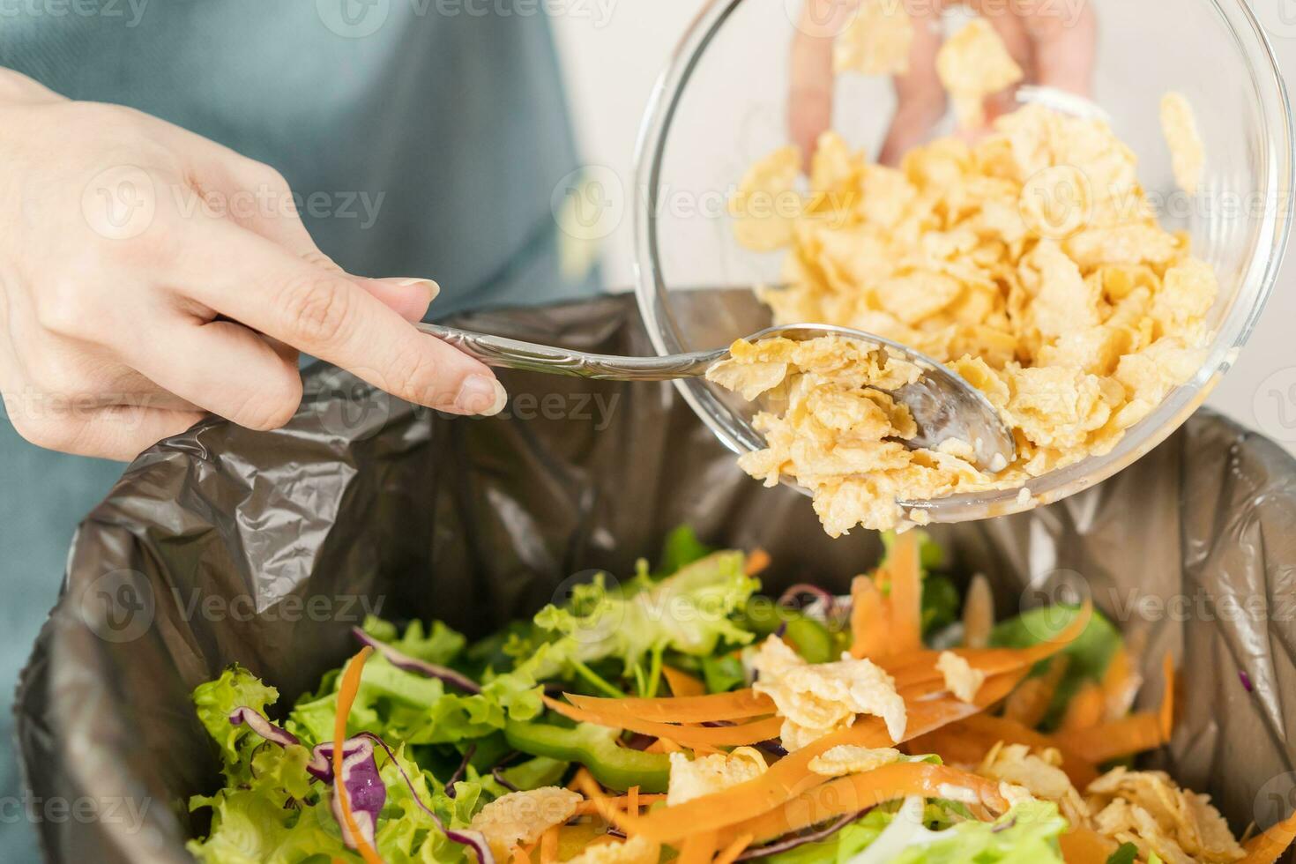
20 centimetres: is the shredded carrot at x=801, y=758 farther than that from the camera? yes
Guess how far the green bell pepper slice at x=592, y=753 is from the lens. A rough figure will do. Tell me briefly. Looks like 32 centimetres.
If you measured from the camera, would pixel x=1001, y=622 or pixel x=1214, y=73 be closer? Tell me briefly. Closer: pixel x=1214, y=73
Estimate the distance that separates the green bell pepper slice at x=592, y=753 and the shredded carrot at x=801, y=758. A rough figure will do. Tell me briefly. 5 centimetres or so.
Estimate, in the real 3D scene, the distance from the shredded purple cabbage at x=418, y=663 to the metal spoon at x=920, y=397. A rough figure will do. Tell me briefly. ~15 centimetres
What distance separates the shredded purple cabbage at x=418, y=663 from the camera? A rough figure will do. Answer in a sentence. It's 35 centimetres away.
Between pixel x=651, y=643 and the metal spoon, which is nearer the lens? Answer in a sentence. It looks like the metal spoon is nearer.
How far is pixel x=776, y=11 from me, looking through this camera? A rough figure will do. Tell me briefly. Roughly 37 centimetres from the viewpoint.
